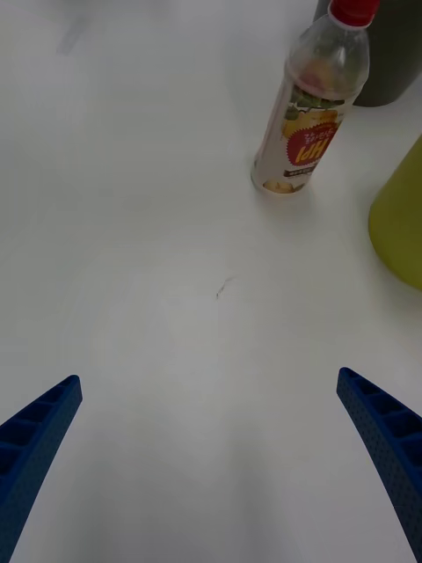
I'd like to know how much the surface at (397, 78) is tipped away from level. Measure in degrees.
86

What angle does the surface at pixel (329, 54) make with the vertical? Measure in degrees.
33

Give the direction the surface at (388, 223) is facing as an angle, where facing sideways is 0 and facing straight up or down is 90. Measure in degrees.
4

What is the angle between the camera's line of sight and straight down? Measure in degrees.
23

